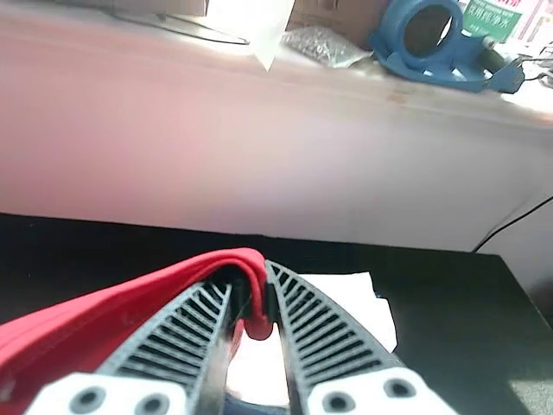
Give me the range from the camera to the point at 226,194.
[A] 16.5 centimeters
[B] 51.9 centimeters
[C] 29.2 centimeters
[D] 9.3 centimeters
B
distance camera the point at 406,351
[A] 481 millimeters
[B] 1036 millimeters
A
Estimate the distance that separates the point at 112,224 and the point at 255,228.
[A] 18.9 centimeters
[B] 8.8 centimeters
A
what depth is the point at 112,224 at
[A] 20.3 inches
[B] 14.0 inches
A
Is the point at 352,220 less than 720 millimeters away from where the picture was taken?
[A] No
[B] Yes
B
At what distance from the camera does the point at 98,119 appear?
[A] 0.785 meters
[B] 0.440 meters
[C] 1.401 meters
B
